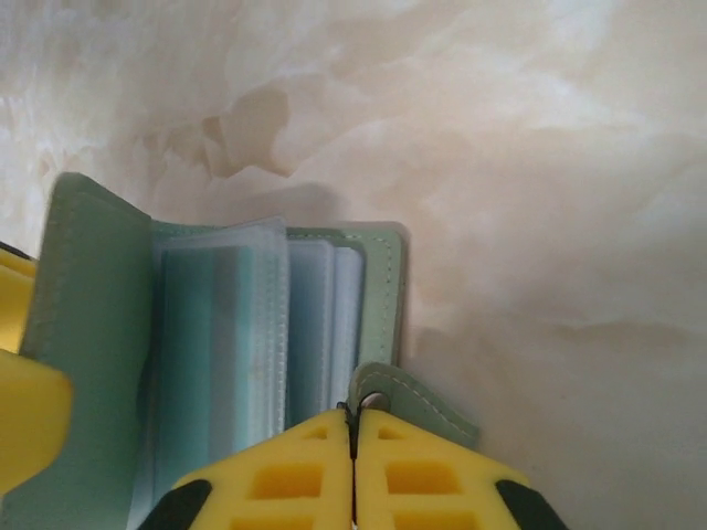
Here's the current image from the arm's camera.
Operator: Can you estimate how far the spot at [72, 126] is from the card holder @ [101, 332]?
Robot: about 154mm
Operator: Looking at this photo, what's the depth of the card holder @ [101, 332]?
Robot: about 97mm
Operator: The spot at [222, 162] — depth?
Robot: about 140mm
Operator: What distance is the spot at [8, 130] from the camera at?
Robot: about 248mm
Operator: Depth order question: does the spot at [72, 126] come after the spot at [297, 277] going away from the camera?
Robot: yes
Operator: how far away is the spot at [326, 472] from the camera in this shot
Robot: about 67mm
